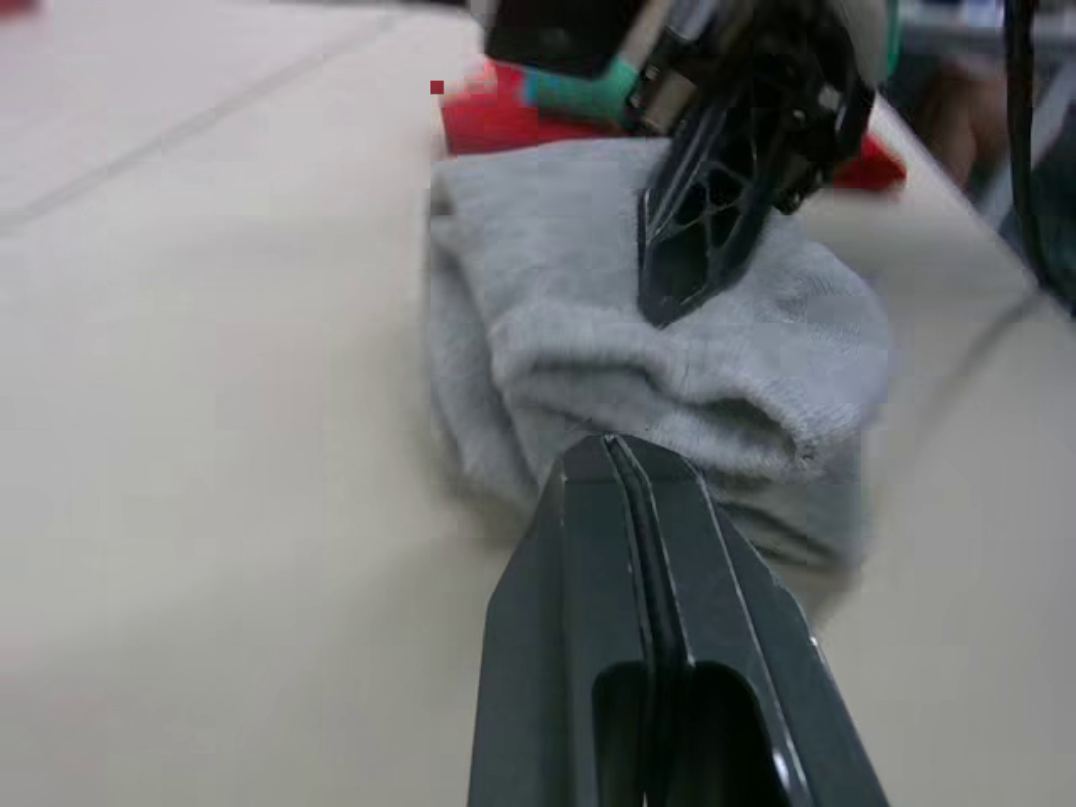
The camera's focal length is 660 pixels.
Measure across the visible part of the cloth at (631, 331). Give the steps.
Actual size ≈ 9.8 cm
Endpoints: (429, 292), (886, 382)
Size in pixels = √((886 - 429)² + (382 - 292)²) = 466 px
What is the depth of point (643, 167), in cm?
17.3
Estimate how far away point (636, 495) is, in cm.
7.3
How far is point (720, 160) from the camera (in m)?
0.16
